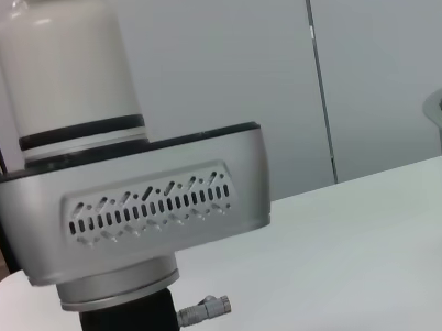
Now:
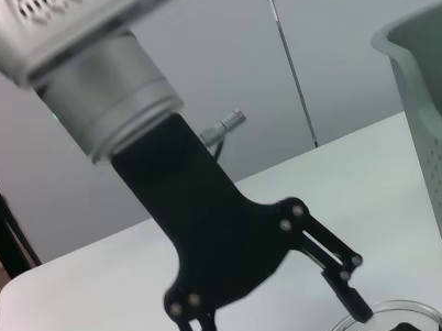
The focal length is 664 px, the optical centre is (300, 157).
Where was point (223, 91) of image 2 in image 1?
[250, 110]
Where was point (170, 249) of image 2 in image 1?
hidden
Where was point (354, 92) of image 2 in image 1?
[381, 130]
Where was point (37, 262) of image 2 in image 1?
hidden
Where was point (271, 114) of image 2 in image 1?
[294, 140]
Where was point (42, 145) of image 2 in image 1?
hidden
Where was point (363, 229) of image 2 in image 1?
[376, 282]
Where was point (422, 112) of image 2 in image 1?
out of view
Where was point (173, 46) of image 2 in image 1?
[206, 59]
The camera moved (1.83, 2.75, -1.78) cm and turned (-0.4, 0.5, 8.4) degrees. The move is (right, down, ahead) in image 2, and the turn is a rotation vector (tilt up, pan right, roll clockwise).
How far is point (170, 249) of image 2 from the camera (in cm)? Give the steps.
Same point in image 1: hidden, so can't triangulate
Depth: about 64.5 cm
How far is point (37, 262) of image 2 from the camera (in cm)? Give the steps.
Same point in image 1: hidden, so can't triangulate
Depth: about 86.0 cm
